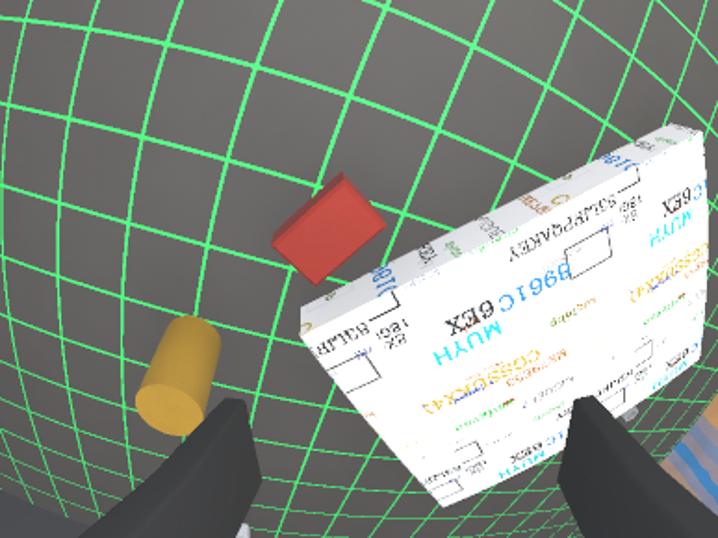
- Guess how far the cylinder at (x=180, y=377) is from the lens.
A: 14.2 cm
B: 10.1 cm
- A: 14.2 cm
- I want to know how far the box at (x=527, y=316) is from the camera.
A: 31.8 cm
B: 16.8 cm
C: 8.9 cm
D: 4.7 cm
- B: 16.8 cm
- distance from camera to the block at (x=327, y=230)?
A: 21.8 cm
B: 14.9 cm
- B: 14.9 cm
